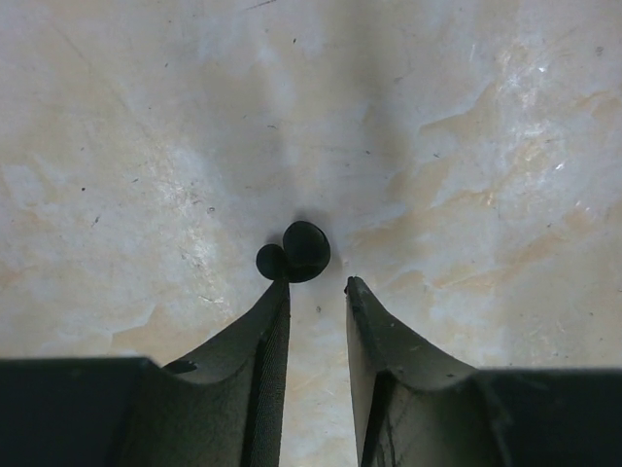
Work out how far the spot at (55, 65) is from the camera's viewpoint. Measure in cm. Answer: 13.8 cm
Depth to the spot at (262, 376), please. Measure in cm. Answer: 7.7 cm
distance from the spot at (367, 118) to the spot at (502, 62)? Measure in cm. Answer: 4.5 cm
